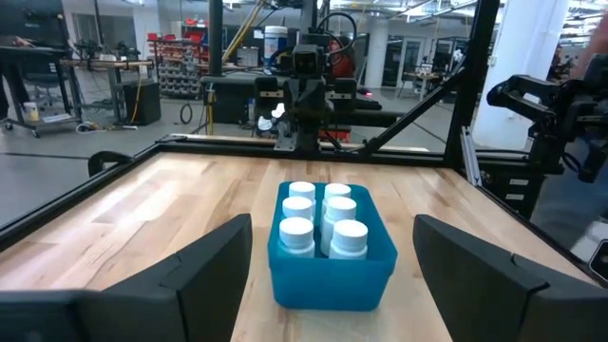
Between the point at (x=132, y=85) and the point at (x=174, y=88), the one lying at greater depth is the point at (x=174, y=88).
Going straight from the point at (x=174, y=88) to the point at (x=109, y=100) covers 0.99 m.
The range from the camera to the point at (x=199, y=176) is 0.59 m.
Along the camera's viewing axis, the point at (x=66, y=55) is 3.13 m out.
